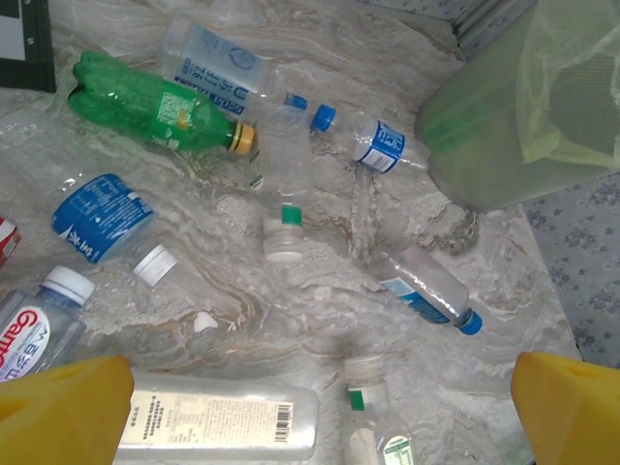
Q1. With x growing to the right, is centre_x minus the white cap seen at x=63, y=280's x greater than zero?
(a) no (b) yes
A1. (b)

Q2. If you average the pixel positions of the blue cap seen at x=324, y=118 and the white cap seen at x=63, y=280, is the result to the left or right of the white cap seen at x=63, y=280?
(a) left (b) right
A2. (b)

